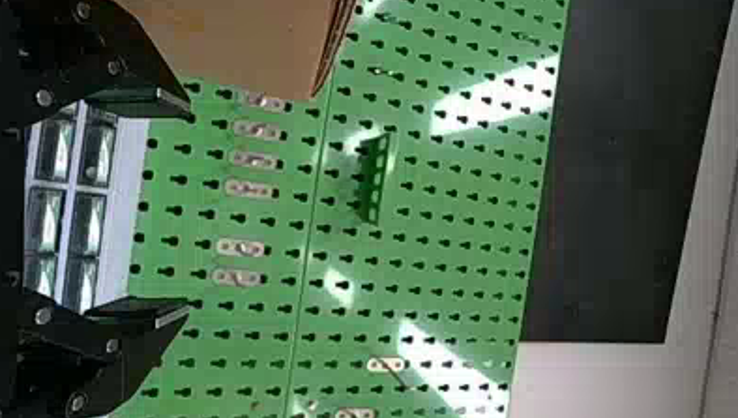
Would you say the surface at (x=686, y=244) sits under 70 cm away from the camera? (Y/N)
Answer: N
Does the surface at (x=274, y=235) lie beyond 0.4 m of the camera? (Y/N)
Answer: Y
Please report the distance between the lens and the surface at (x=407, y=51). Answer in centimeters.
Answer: around 77.4 cm
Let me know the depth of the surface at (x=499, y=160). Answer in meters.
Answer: around 0.844 m
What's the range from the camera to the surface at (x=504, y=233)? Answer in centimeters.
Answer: around 85.2 cm
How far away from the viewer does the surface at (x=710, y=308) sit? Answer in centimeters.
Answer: around 135.8 cm
